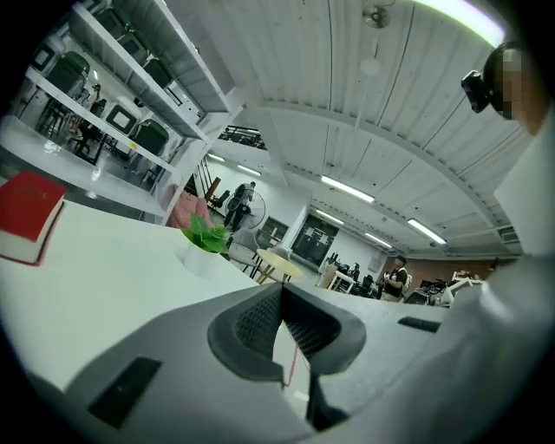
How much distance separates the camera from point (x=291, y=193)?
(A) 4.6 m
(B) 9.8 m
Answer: A
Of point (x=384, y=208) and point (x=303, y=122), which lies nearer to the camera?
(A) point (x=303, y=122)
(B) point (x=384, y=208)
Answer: A
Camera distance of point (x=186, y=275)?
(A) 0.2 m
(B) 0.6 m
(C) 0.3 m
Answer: C
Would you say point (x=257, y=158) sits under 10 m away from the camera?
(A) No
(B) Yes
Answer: B
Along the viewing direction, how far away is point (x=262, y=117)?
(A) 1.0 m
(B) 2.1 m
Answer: B
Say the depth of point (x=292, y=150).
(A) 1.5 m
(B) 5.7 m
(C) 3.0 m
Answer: C
